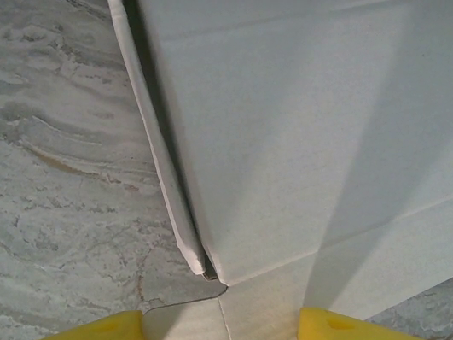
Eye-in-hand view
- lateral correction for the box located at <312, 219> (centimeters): 3 right
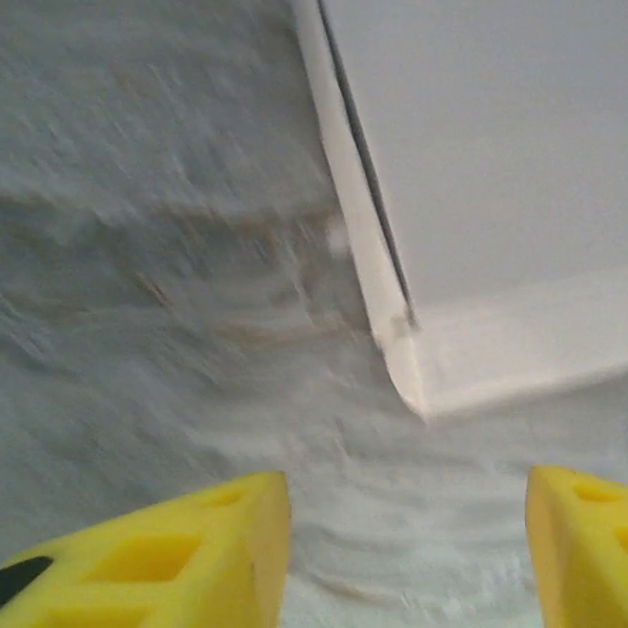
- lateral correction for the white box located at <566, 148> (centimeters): 6 right
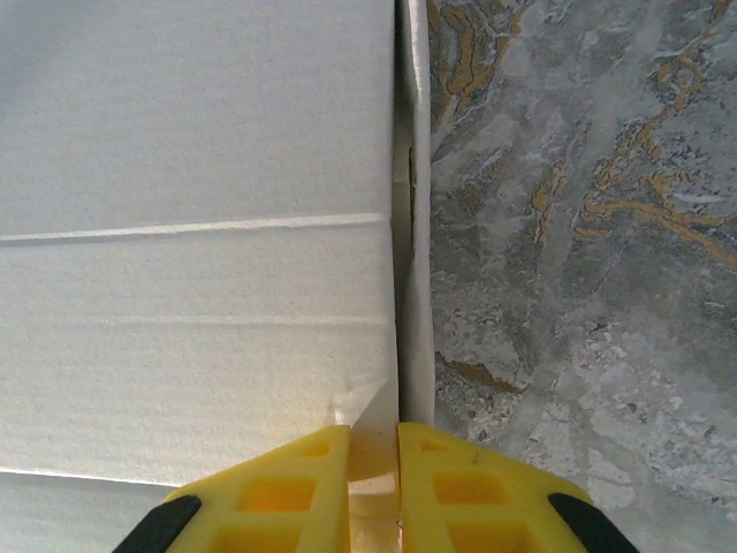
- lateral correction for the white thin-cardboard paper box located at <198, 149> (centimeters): 5 left
